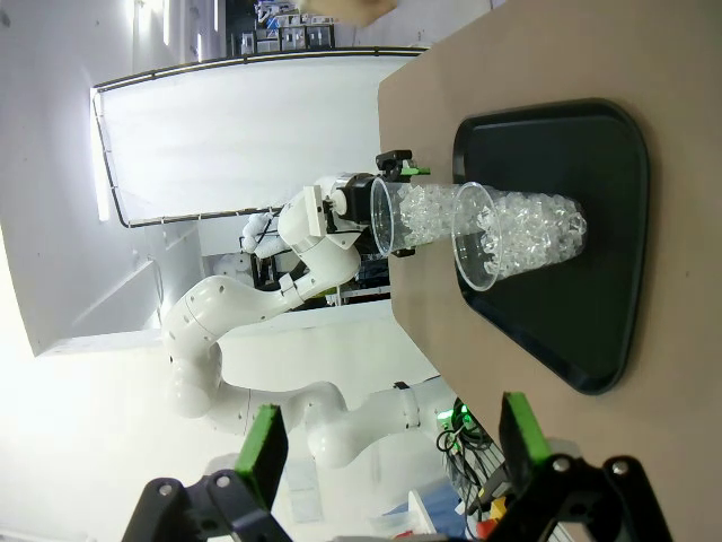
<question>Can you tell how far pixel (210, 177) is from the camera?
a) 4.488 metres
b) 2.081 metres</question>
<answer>b</answer>
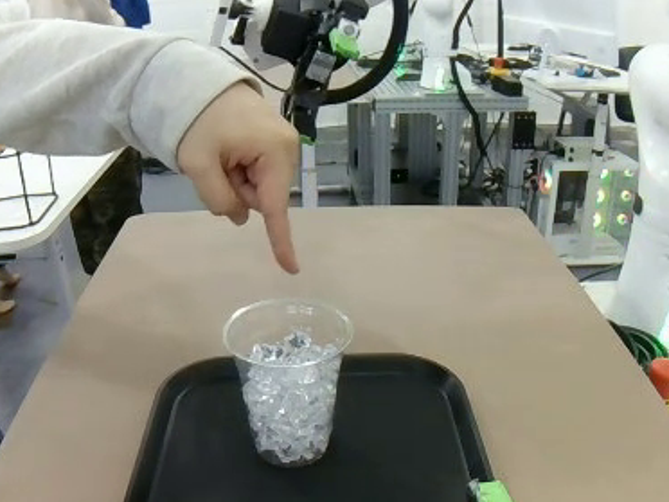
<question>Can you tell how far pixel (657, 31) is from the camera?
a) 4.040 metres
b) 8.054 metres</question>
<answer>a</answer>
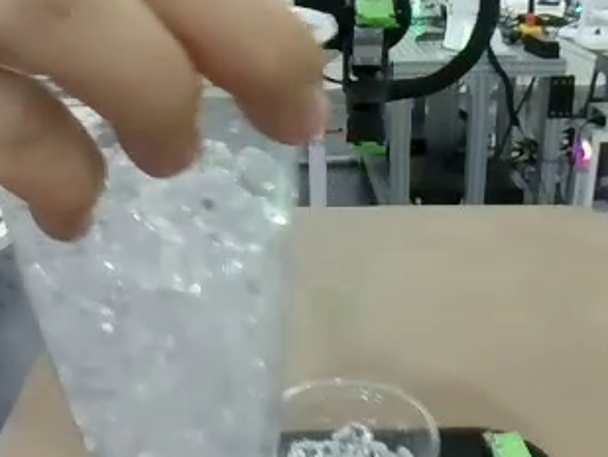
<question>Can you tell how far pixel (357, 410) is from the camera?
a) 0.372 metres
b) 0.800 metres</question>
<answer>a</answer>
